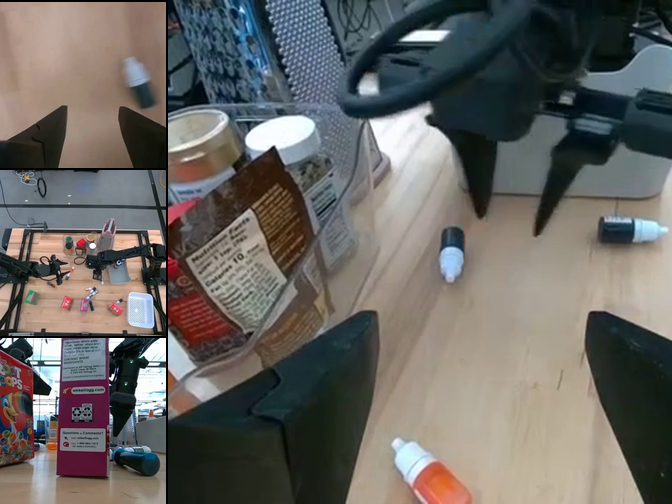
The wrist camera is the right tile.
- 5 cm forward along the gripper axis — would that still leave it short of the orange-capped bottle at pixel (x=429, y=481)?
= yes
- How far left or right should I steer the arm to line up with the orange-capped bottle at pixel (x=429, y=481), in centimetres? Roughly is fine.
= left by 2
